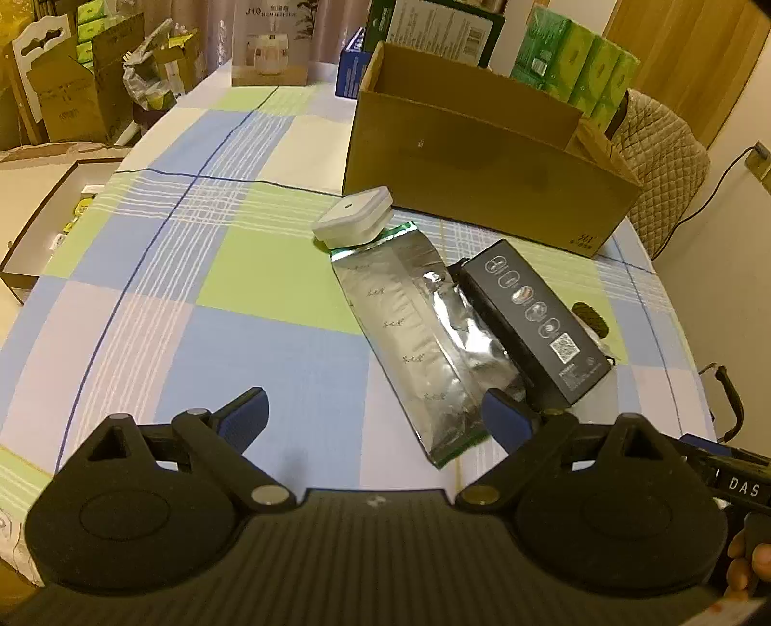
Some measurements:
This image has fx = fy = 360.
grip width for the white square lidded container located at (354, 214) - 0.074 metres
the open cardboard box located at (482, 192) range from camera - 0.354 metres
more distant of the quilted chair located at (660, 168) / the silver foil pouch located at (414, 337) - The quilted chair
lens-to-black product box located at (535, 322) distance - 0.224 metres
